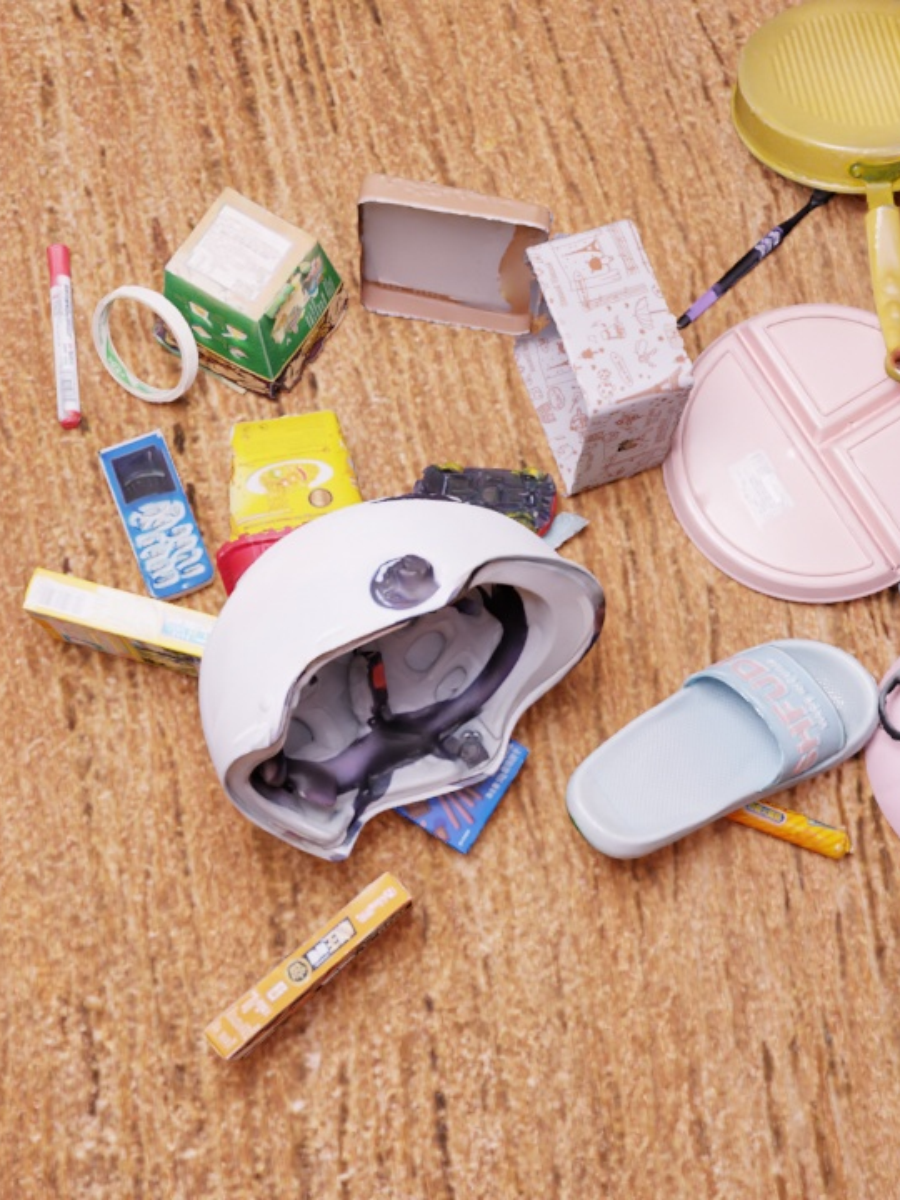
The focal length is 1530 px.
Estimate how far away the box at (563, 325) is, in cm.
107.9
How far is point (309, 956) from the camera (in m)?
0.99
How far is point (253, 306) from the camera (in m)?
1.06
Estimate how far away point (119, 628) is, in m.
1.03
